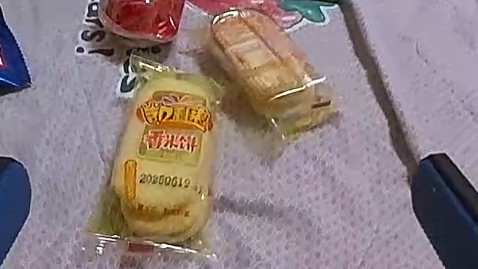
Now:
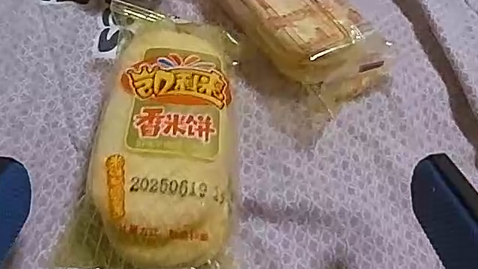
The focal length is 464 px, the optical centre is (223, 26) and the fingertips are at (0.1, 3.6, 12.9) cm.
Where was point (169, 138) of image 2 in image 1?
[167, 150]
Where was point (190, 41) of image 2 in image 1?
[186, 86]
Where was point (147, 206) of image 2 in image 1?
[150, 192]
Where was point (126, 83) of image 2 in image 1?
[139, 114]
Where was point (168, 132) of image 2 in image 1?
[167, 146]
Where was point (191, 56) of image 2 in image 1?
[185, 96]
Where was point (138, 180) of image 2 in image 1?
[145, 175]
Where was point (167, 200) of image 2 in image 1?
[163, 189]
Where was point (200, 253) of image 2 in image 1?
[185, 227]
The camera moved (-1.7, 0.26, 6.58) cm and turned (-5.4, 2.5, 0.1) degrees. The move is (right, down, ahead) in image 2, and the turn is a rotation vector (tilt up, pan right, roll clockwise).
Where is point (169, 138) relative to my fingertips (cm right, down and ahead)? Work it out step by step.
In image 1: (167, 150)
Lens distortion: small
Without the rotation = (167, 150) rotated by (5.4, -2.5, -0.1) degrees = (148, 105)
Disparity in y = 105 - 138 = -33 px
Pixels from centre = 105 - 26 = 79 px
Depth = (focal length * move down - pixels from centre * move ahead) / disparity = (464 * 0.26 - 79 * 6.58) / (-33) = (120.64 - 519.82) / (-33) = -399.18 / (-33) = 12.1 cm
Right of the camera = (x - centre x) * depth / focal length = (169 - 223) * 12.1 / 464 = -1.4 cm
Down from the camera = (y - centre y) * depth / focal length = (138 - 26) * 12.1 / 464 = 2.9 cm
Offset = (right, down, depth) - fingertips = (-1.4, 2.9, 12.1) - (0.1, 3.6, 12.9) = (-1.5, -0.7, -0.8) cm
If I closed now, would that point be between the fingertips? yes
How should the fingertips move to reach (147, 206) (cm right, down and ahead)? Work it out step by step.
In image 1: (150, 192)
Lens distortion: noticeable, but triangulation still works here
Without the rotation = (150, 192) rotated by (5.4, -2.5, -0.1) degrees = (132, 145)
Disparity in y = 145 - 206 = -61 px
Pixels from centre = 145 - 26 = 119 px
Depth = (focal length * move down - pixels from centre * move ahead) / disparity = (464 * 0.26 - 119 * 6.58) / (-61) = (120.64 - 783.02) / (-61) = -662.38 / (-61) = 10.9 cm
Right of the camera ≈ -1.9 cm
Down from the camera ≈ 4.5 cm
Offset = (right, down, depth) - fingertips = (-1.9, 4.5, 10.9) - (0.1, 3.6, 12.9) = (-2.0, 0.9, -2.0) cm
If I closed now, would that point be between the fingertips? maybe
